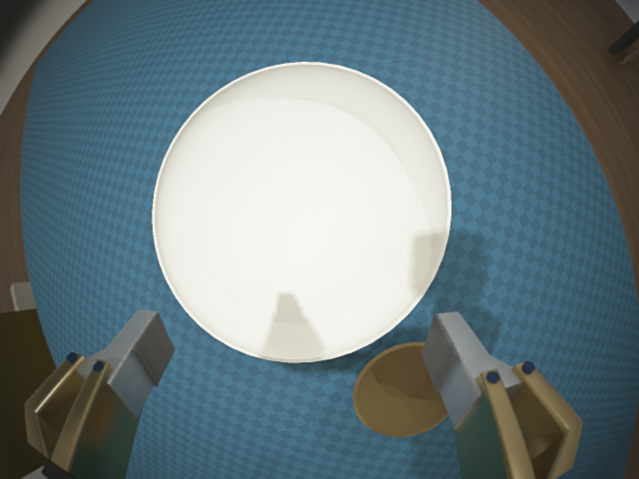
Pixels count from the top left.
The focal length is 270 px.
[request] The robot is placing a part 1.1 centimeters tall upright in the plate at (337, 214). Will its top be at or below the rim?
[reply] yes
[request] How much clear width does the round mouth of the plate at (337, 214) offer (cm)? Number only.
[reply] 24.4
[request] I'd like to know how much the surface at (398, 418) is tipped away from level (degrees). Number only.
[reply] 57
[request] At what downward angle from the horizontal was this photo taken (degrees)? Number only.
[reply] 83
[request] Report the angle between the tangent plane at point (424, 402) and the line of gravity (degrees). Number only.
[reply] 36
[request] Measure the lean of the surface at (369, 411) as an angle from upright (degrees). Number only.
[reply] 30
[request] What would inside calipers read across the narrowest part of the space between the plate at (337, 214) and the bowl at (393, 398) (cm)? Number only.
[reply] 1.1
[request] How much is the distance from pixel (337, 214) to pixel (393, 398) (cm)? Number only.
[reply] 16.0
